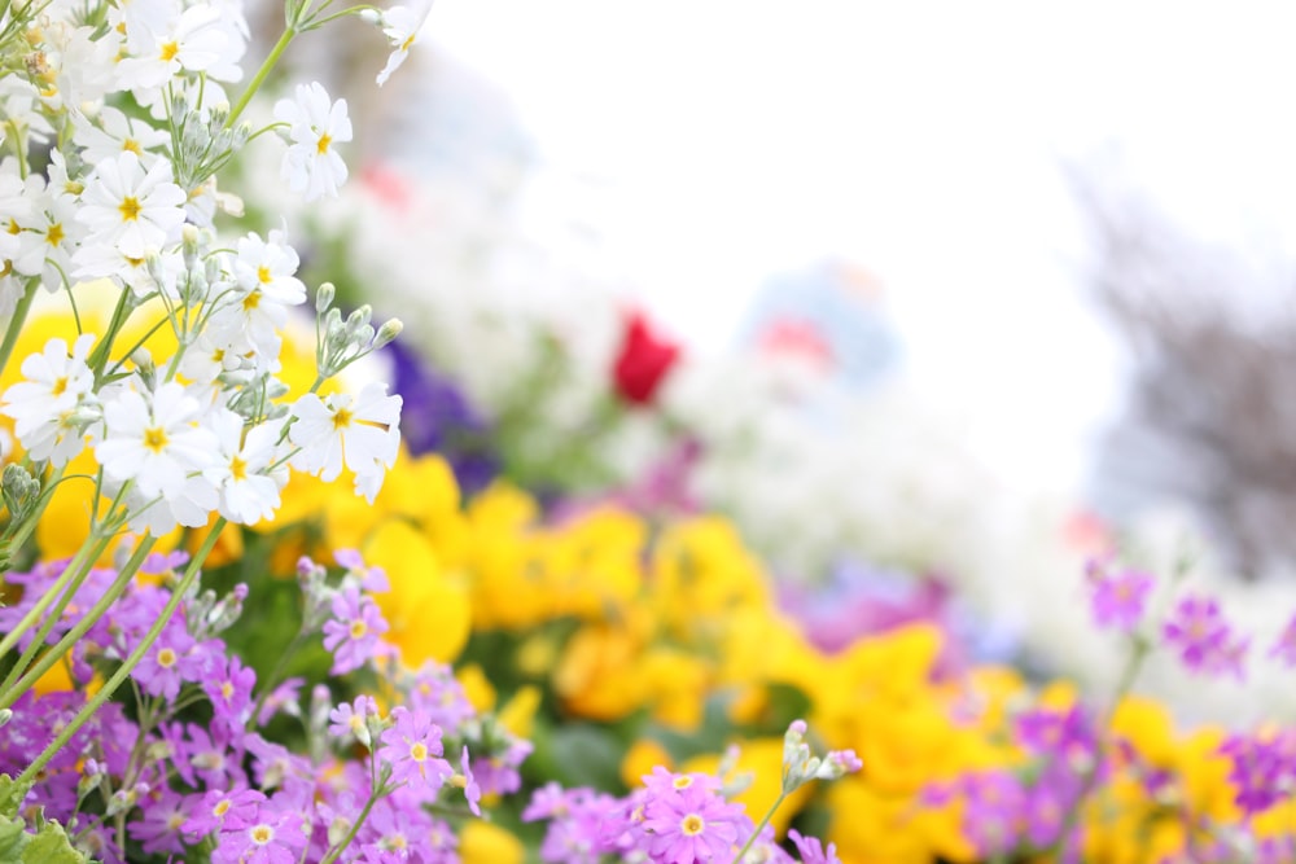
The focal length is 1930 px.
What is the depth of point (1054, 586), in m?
1.266
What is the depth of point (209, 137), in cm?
34.0
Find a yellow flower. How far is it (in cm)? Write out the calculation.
Position in the image: (417, 596)
Endpoints: (385, 522), (446, 661)
Apparent size = √((446 − 385)² + (661 − 522)²) = 152 px
Actual size ≈ 3.8 cm
Distance = focal length × actual size ÷ apparent size = 1930 × 3.8 ÷ 152 = 48.2 cm
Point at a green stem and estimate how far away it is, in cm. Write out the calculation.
Position in the image: (128, 659)
Endpoints: (22, 786), (224, 520)
Apparent size = √((224 − 22)² + (786 − 520)²) = 334 px
Actual size ≈ 5.7 cm
Distance = focal length × actual size ÷ apparent size = 1930 × 5.7 ÷ 334 = 32.9 cm
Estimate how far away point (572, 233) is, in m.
1.255
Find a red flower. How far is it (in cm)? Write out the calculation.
Position in the image: (642, 360)
Endpoints: (636, 404), (647, 316)
Apparent size = √((647 − 636)² + (404 − 316)²) = 89 px
Actual size ≈ 5.2 cm
Distance = focal length × actual size ÷ apparent size = 1930 × 5.2 ÷ 89 = 112.8 cm
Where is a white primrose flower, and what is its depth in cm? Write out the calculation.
Position in the image: (156, 441)
Endpoints: (104, 398), (215, 496)
Apparent size = √((215 − 104)² + (496 − 398)²) = 148 px
Actual size ≈ 2.4 cm
Distance = focal length × actual size ÷ apparent size = 1930 × 2.4 ÷ 148 = 31.3 cm
